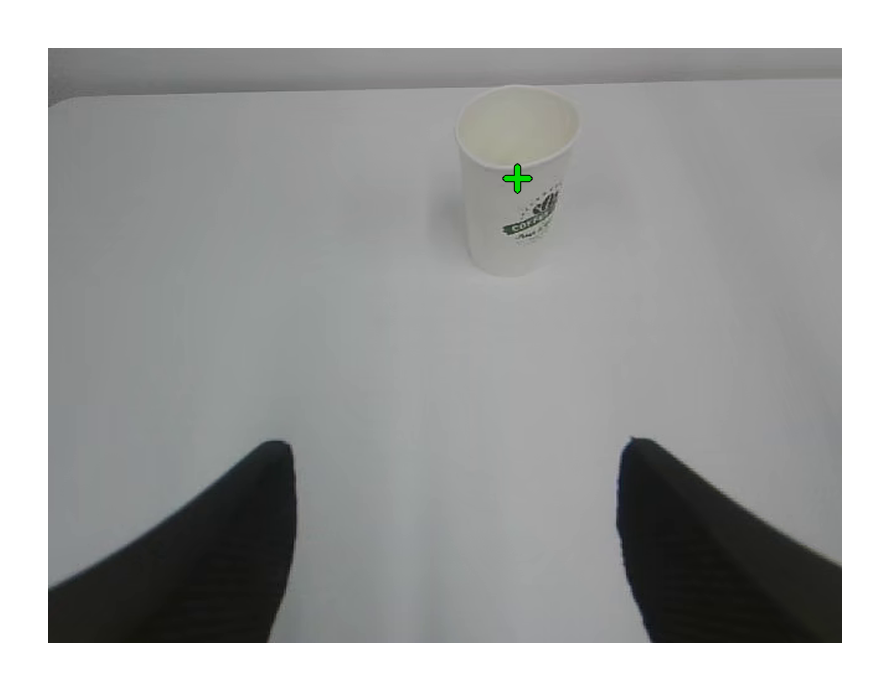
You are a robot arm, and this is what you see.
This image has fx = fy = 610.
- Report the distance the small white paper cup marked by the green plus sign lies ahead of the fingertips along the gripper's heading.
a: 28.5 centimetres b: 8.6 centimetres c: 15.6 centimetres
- a
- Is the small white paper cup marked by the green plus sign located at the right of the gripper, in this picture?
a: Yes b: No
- a
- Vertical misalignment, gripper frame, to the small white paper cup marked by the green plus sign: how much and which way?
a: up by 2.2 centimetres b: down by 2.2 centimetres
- a
